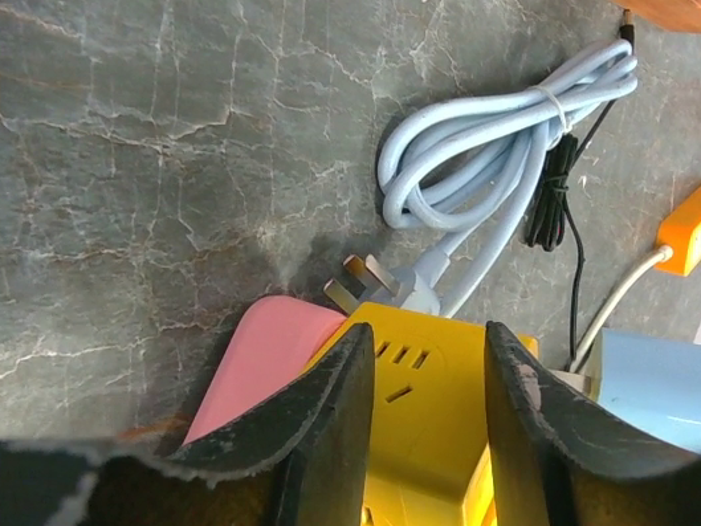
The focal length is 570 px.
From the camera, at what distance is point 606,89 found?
0.804ft

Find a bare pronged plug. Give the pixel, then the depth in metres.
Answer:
[387,286], 0.208 metres

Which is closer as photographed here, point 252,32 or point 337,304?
point 252,32

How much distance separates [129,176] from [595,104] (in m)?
0.20

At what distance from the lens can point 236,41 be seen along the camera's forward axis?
164 millimetres

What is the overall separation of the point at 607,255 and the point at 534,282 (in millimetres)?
119

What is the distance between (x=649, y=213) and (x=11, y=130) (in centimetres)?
47.5

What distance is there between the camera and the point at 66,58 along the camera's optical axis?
0.454ft

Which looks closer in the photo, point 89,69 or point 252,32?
point 89,69

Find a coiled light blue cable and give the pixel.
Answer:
[501,153]

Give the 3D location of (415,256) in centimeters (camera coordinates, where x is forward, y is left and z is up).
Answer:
(24.8, -2.9, 0.3)

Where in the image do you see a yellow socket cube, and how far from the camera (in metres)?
(427,403), 0.137 metres

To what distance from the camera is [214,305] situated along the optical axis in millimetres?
184

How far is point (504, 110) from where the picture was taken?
228 millimetres

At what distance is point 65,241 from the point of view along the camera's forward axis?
14.9 centimetres

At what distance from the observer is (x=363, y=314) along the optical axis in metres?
0.17

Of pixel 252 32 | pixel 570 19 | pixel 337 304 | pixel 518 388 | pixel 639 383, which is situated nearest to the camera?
pixel 518 388

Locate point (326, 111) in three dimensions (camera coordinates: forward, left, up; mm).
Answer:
(193, 7, 50)

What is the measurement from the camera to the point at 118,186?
0.506 feet

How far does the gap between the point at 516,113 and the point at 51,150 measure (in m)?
0.17
